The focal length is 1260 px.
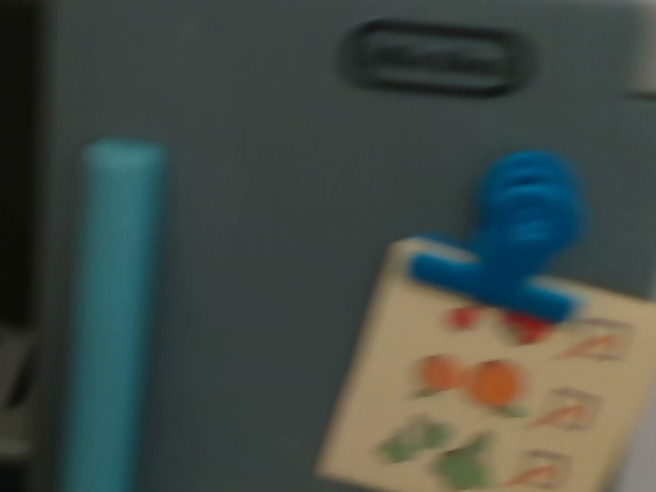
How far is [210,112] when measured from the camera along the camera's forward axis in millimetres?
339

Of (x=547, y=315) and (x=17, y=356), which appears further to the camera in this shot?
(x=17, y=356)

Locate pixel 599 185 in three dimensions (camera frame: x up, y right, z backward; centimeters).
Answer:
(1.7, 7.3, -35.2)

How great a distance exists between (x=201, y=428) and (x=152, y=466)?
0.020 meters

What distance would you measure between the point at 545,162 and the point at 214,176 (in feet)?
0.291

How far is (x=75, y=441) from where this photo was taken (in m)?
0.352

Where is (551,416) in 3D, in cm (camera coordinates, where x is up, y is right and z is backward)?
(-4.8, 6.3, -36.7)

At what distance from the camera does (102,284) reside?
339 millimetres

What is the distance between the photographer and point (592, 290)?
13.94 inches

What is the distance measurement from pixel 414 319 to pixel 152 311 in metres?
0.074

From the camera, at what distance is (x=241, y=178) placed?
0.346 m

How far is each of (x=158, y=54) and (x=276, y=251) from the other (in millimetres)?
64

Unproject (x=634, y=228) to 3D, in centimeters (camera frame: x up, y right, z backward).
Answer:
(0.5, 8.4, -35.7)

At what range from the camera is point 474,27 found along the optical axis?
0.335 m

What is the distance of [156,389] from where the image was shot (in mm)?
368

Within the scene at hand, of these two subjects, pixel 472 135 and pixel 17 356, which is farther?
pixel 17 356

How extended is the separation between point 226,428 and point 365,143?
0.096 metres

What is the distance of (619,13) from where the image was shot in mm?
338

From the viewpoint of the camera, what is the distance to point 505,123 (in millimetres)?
344

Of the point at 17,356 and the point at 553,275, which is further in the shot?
the point at 17,356

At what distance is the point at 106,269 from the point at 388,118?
8.6cm
